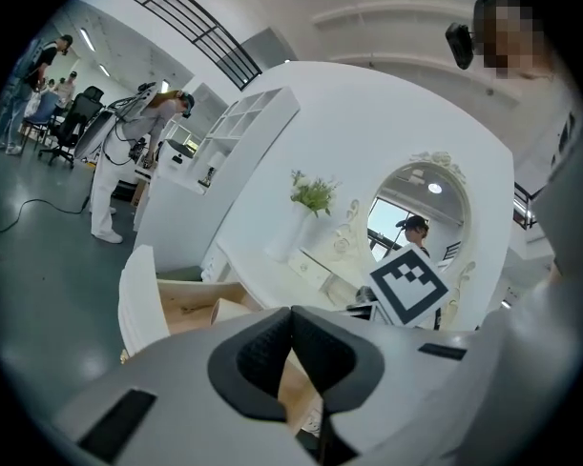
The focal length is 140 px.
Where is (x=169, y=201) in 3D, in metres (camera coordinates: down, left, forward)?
(-0.210, 0.817, 0.780)

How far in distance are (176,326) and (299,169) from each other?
95.8cm

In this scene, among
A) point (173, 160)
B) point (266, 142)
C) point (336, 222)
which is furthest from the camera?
point (173, 160)

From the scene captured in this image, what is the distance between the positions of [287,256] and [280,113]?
47.47 inches

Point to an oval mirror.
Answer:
(417, 215)

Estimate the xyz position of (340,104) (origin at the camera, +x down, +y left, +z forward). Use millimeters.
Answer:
(-1031, -389, 885)

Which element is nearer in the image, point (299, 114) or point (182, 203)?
point (182, 203)

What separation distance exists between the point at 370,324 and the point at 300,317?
4.6 cm

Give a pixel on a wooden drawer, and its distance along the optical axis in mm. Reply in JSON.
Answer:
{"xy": [184, 311], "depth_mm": 250}

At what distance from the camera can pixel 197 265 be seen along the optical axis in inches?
45.66

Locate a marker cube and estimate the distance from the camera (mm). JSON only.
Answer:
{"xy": [409, 285], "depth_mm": 94}

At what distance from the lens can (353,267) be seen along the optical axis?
0.587 metres

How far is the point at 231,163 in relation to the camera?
976 mm

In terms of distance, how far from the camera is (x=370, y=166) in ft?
2.145

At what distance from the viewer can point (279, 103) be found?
0.959 meters

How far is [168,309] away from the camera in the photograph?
0.731ft

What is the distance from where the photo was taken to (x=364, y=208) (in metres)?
0.614

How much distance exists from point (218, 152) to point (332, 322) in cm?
171.0

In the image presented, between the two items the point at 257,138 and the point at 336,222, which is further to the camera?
the point at 257,138

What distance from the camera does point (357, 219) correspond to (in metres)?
0.620
